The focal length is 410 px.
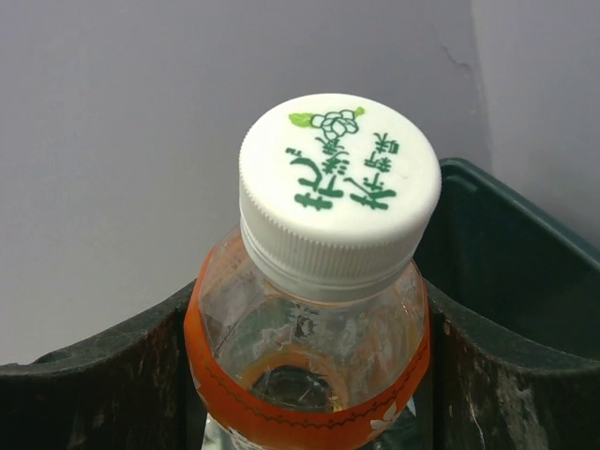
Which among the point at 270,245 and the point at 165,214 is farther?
the point at 165,214

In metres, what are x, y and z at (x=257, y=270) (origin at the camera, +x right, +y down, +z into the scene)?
(-0.009, 0.009, 0.085)

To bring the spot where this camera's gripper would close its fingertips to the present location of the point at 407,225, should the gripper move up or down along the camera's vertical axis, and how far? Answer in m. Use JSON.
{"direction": "up", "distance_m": 0.019}

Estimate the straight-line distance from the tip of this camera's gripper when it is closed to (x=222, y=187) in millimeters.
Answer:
319

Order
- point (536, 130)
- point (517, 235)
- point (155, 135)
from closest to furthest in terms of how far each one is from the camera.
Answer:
1. point (517, 235)
2. point (536, 130)
3. point (155, 135)

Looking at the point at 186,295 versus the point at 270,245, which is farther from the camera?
the point at 186,295

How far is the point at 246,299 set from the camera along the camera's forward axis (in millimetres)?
87

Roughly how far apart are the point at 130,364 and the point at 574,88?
33.5 centimetres

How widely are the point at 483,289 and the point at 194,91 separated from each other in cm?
35.6

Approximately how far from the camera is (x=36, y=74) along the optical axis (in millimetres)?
362

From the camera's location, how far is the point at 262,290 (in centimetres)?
8.5

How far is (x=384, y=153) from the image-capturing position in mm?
76

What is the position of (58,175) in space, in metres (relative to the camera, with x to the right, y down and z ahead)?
(-0.240, -0.049, 0.420)

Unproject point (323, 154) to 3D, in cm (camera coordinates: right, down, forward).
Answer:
(0.5, -1.3, 7.5)

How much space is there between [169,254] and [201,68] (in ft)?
0.741

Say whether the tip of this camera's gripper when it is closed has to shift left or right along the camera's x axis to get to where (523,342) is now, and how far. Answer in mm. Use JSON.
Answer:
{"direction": "right", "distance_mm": 41}

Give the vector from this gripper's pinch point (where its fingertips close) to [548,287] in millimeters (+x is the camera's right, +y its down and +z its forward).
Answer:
(192, 30, 156)

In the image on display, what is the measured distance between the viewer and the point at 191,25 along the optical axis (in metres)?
0.352

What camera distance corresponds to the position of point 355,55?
1.240ft

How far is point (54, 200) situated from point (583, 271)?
48.0 centimetres

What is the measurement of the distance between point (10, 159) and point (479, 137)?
0.481 meters

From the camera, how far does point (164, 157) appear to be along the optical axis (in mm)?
421

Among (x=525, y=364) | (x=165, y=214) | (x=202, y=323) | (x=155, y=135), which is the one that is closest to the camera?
(x=525, y=364)

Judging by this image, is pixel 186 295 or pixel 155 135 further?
pixel 155 135

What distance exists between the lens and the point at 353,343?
0.087m

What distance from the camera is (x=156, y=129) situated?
15.87 inches
